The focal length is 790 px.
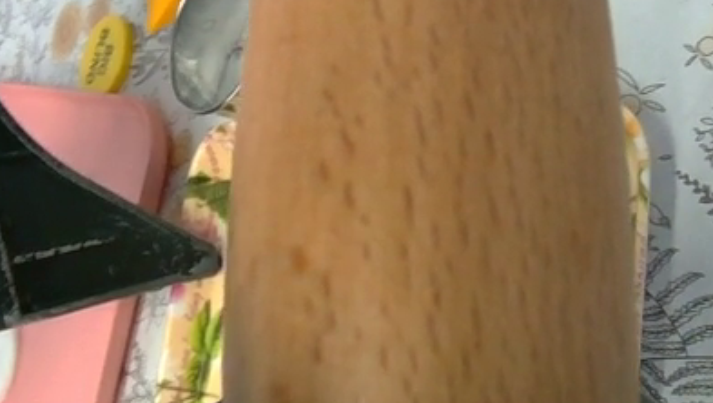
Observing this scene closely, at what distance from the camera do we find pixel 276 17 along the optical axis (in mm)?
65

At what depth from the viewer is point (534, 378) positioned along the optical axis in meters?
0.05

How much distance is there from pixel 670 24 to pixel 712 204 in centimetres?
5.4

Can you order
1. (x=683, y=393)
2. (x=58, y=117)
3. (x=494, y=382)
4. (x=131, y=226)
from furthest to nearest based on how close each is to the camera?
(x=58, y=117)
(x=131, y=226)
(x=683, y=393)
(x=494, y=382)

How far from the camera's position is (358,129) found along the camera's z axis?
0.06m

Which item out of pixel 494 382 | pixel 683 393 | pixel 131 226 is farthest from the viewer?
pixel 131 226

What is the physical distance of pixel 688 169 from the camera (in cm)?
20.4

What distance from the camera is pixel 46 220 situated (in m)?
0.31

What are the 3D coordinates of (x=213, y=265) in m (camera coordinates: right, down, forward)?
(-0.059, 0.027, 0.340)

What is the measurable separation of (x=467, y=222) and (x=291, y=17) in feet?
0.07

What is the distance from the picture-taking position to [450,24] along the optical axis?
0.06 m

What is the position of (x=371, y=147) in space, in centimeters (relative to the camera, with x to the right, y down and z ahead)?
(0.1, -0.4, 5.6)

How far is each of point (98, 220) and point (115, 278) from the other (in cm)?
2.4

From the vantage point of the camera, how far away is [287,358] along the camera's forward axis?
5.4cm

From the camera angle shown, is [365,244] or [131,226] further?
[131,226]

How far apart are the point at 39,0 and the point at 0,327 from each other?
12.63 inches

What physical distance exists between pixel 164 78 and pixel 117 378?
0.15 meters

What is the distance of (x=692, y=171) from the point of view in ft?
0.67

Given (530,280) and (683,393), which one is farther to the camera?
(683,393)

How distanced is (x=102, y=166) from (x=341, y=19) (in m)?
0.40

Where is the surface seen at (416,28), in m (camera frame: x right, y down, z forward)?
(0.005, -0.013, 0.059)

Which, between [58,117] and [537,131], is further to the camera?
[58,117]

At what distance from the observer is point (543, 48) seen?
5.9cm
